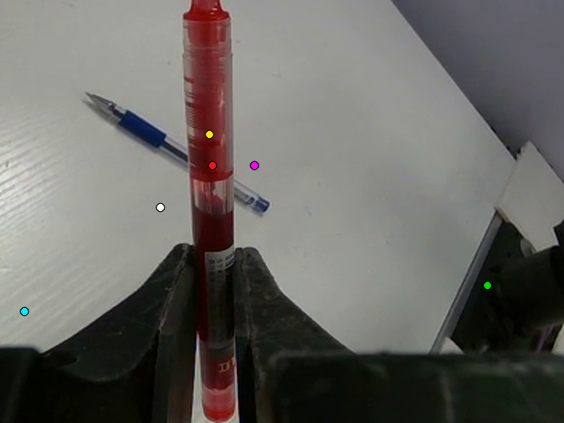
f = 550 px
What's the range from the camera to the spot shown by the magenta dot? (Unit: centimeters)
39 centimetres
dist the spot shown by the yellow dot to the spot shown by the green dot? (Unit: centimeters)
44 centimetres
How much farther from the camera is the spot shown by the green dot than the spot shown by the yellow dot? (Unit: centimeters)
38 centimetres
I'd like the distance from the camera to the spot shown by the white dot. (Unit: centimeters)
32 centimetres
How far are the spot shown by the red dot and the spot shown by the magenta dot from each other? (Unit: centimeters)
27 centimetres
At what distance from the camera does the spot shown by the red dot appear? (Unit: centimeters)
11 centimetres
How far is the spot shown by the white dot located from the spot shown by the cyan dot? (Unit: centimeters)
10 centimetres
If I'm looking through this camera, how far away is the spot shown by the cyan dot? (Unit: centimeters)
24 centimetres
